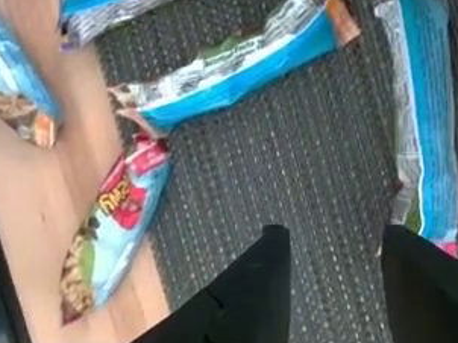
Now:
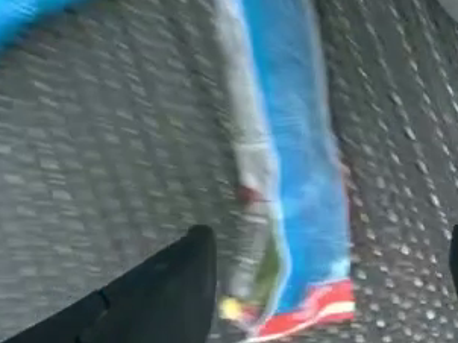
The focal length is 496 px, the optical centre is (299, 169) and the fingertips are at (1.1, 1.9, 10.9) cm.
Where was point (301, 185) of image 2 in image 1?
[435, 182]
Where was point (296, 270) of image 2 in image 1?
[426, 230]
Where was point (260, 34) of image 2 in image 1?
[418, 93]
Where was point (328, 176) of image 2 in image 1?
[451, 178]
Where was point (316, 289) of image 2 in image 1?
[437, 243]
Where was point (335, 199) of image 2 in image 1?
[454, 193]
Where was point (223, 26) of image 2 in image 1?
[396, 86]
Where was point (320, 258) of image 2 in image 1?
[441, 226]
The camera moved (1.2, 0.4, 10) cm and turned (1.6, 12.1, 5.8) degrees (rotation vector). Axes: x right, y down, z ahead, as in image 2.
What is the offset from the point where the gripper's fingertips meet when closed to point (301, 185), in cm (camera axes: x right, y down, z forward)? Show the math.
In image 1: (435, 182)
Lens distortion: small, but the point shifts too little to triangulate reliably
Depth ≈ 12.4 cm
Right of the camera = (x - centre x) * depth / focal length = (301 - 299) * 12.4 / 496 = 0.1 cm
Down from the camera = (y - centre y) * depth / focal length = (185 - 169) * 12.4 / 496 = 0.4 cm
Offset = (right, down, depth) - fingertips = (0.1, 0.4, 12.4) - (1.1, 1.9, 10.9) = (-1.0, -1.5, 1.5) cm
Between the fingers? no
